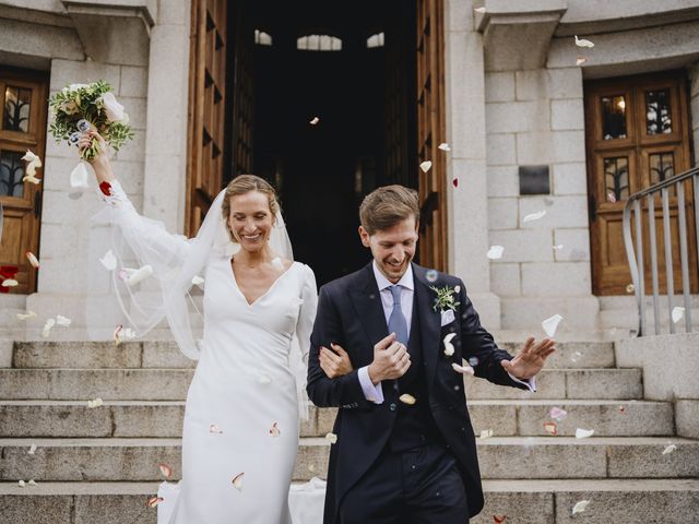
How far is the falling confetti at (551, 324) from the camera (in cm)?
332.2
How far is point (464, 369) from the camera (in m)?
2.398
